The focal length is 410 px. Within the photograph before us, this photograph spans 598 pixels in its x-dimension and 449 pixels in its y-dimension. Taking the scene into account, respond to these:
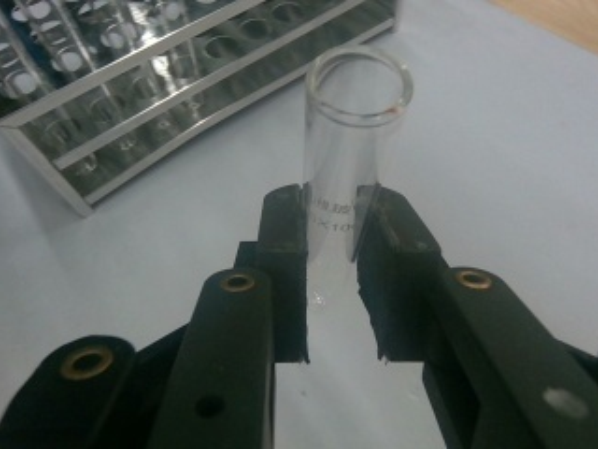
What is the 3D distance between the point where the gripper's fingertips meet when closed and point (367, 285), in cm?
2.1

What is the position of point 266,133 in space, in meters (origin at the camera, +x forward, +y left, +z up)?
(0.247, 0.020, 0.055)

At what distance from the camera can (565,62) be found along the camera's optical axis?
0.27 metres

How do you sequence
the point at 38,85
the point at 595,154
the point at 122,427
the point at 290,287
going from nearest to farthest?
the point at 122,427, the point at 290,287, the point at 38,85, the point at 595,154

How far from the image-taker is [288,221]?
87 mm

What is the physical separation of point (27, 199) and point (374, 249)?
0.734 feet

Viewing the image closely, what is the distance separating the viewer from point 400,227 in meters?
0.09

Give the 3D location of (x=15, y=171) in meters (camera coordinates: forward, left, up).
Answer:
(0.242, 0.169, 0.032)

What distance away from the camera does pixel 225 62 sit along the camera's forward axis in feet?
0.71

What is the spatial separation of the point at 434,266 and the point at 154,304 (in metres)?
0.15

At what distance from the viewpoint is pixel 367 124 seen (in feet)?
0.22

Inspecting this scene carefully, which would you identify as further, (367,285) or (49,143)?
(49,143)

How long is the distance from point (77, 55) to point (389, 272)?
6.80 inches

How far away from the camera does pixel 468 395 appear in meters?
0.07

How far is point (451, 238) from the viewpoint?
20.4 cm

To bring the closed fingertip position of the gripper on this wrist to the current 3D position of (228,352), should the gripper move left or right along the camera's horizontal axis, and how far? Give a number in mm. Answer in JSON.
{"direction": "left", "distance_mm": 20}

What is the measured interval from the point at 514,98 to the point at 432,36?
0.249ft

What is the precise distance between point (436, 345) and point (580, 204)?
0.18m

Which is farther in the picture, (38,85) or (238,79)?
(238,79)

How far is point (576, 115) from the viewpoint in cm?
24.2

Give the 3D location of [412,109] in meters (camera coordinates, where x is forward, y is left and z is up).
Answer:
(0.251, -0.070, 0.071)

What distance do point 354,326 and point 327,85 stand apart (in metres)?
0.13

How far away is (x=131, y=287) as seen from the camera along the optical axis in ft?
0.66

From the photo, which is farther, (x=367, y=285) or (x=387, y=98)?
(x=367, y=285)

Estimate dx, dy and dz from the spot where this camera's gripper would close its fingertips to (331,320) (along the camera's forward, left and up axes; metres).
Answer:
(0.074, -0.005, -0.038)

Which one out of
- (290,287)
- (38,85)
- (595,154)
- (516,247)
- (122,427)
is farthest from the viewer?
(595,154)

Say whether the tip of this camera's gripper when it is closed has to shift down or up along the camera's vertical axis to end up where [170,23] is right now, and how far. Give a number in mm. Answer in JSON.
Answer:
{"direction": "up", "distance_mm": 99}
